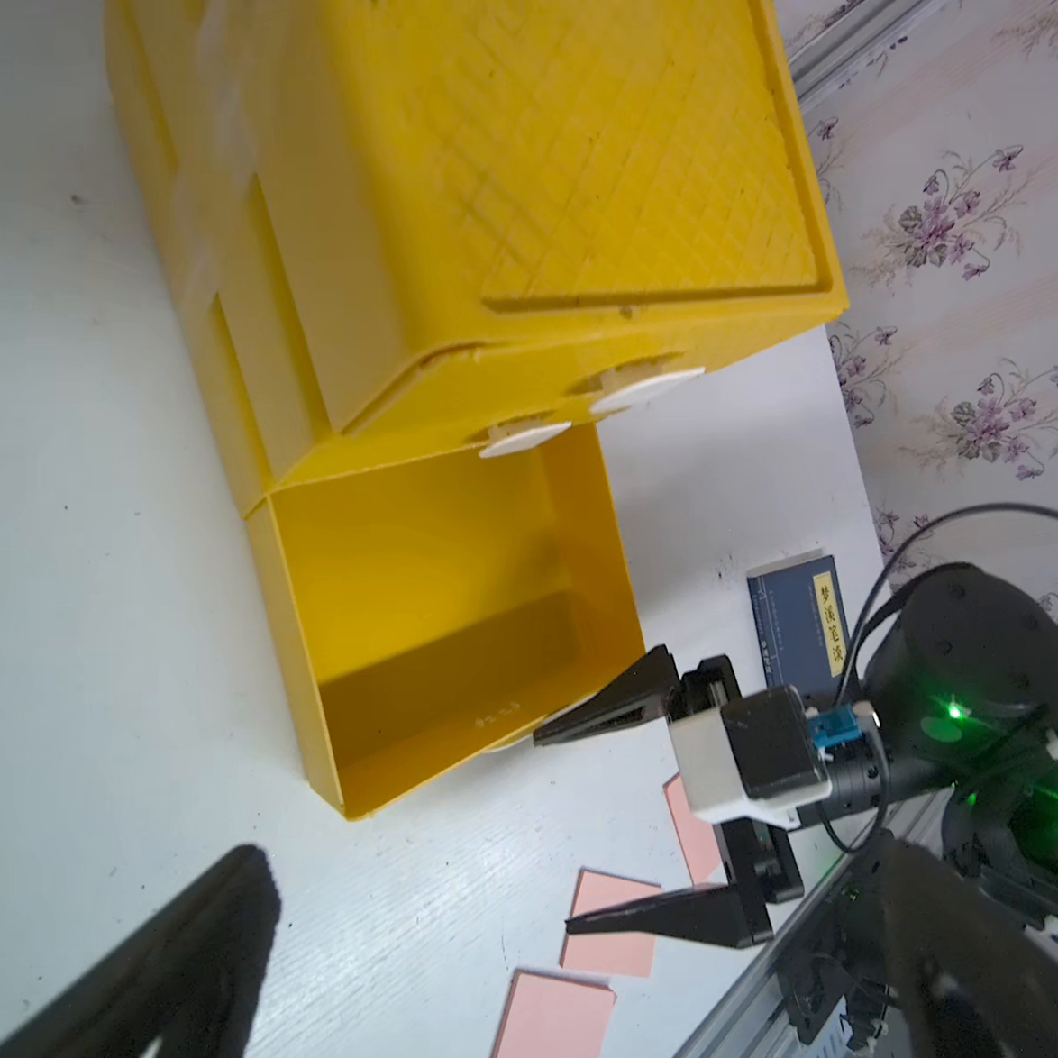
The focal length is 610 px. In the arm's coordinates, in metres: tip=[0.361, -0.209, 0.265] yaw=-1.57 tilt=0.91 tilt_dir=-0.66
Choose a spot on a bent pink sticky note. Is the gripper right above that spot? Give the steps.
Bent pink sticky note: pixel (558, 1011)
Where the gripper would land: (265, 740)
Offset right in the picture ~ 0.175 m
Offset up in the picture ~ -0.159 m
Picture right, in the arm's axes = (cos(yaw), sin(yaw)) = (cos(-1.57), sin(-1.57)) = (0.001, -1.000)
Picture up, in the arm's axes = (-sin(yaw), cos(yaw)) = (1.000, 0.001)
Move = offset right * picture right + offset up * picture up = 0.175 * (0.001, -1.000) + (-0.159) * (1.000, 0.001) = (-0.159, -0.175) m
New position = tip + move = (0.361, -0.209) + (-0.159, -0.175) = (0.202, -0.384) m
Length of the move = sqrt((-0.159)**2 + (-0.175)**2) = 0.236 m
Lined up (within 0.02 m)? 0.236 >= 0.02, so no
